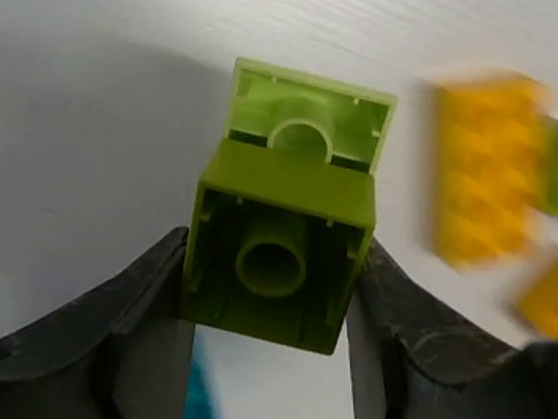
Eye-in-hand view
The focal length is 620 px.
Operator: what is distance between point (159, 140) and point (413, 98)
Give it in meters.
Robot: I get 0.089 m.
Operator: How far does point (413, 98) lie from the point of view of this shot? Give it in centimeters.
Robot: 21.5 cm from the camera.
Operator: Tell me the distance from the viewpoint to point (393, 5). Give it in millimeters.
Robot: I'd say 200 mm.
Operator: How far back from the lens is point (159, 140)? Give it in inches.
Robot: It's roughly 7.7 in from the lens.
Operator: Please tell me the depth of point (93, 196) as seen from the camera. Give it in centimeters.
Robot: About 19.6 cm from the camera.
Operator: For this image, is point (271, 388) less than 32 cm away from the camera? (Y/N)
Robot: Y
